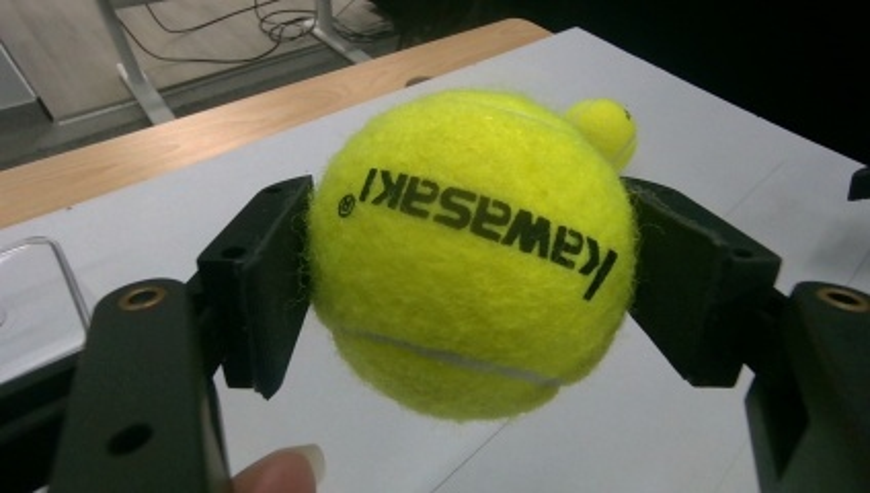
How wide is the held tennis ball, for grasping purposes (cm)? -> 6.6 centimetres
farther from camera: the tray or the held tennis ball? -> The tray
